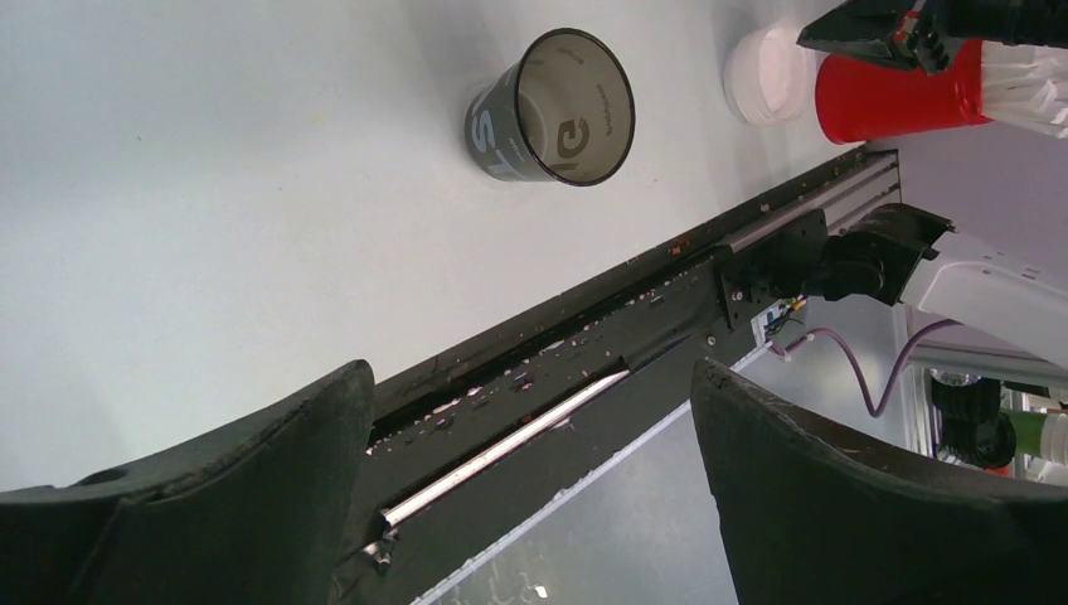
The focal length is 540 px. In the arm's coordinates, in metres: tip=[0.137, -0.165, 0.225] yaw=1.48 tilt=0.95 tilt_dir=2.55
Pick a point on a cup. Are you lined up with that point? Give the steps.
Cup: pixel (551, 119)
Spot straight below the gripper: (332, 307)
Error right in the image ≈ 0.150 m
Error up in the image ≈ 0.128 m
Image right, in the arm's axes = (cos(yaw), sin(yaw)) = (cos(1.48), sin(1.48)) = (0.091, 0.996)
Image up, in the arm's axes = (-sin(yaw), cos(yaw)) = (-0.996, 0.091)
Move = error right * image right + error up * image up = 0.150 * (0.091, 0.996) + 0.128 * (-0.996, 0.091) = (-0.114, 0.161) m
Target = tip + move = (0.137, -0.165) + (-0.114, 0.161) = (0.023, -0.004) m
Distance to move = sqrt((-0.114)^2 + 0.161^2) = 0.197 m
Lined up (within 0.02 m)? 0.197 >= 0.02, so no
